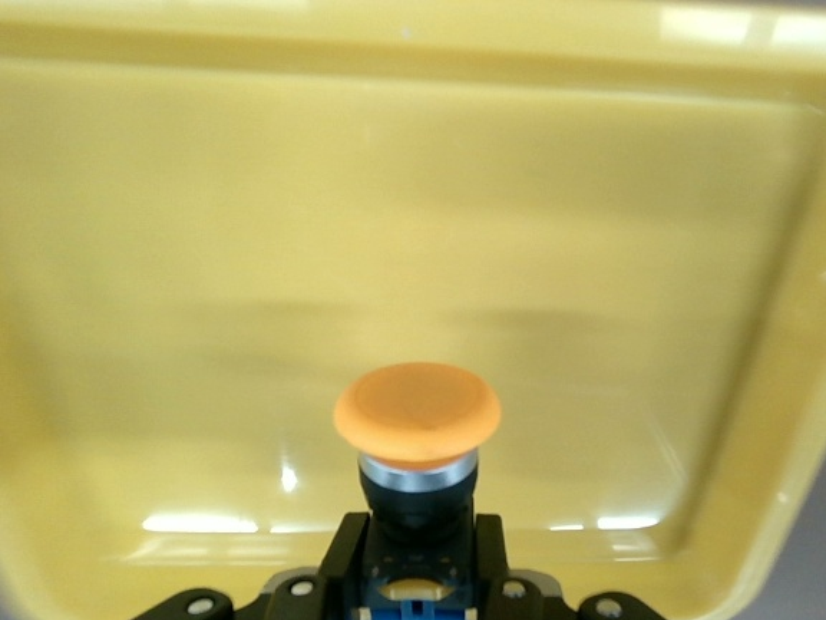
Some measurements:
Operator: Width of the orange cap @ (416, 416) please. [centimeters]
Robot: 3.8 cm
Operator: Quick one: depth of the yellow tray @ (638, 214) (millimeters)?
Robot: 198 mm
